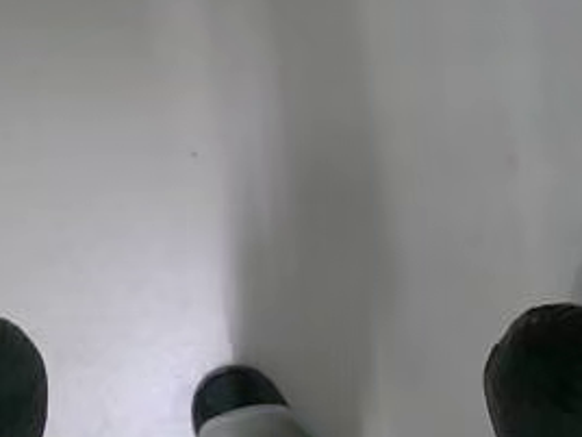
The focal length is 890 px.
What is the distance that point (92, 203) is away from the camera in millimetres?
620

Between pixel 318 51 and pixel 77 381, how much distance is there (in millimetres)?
289

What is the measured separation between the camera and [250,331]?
2.048ft

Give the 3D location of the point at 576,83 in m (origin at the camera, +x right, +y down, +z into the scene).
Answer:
(0.198, -0.092, 0.649)

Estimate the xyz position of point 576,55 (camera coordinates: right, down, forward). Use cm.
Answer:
(19.7, -11.1, 65.0)

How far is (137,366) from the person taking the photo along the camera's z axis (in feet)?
2.029

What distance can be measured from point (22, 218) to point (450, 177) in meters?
0.304

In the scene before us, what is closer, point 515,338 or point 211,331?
point 515,338

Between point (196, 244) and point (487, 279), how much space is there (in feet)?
0.678

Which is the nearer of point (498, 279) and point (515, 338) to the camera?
point (515, 338)

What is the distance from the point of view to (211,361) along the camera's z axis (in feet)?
2.040

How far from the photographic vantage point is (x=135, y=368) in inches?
24.34

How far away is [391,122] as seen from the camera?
25.08 inches

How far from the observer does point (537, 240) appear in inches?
25.25

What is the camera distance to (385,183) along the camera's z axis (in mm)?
635

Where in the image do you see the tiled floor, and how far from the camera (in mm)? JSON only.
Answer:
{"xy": [142, 48], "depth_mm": 626}

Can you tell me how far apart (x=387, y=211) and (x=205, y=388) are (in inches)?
7.06
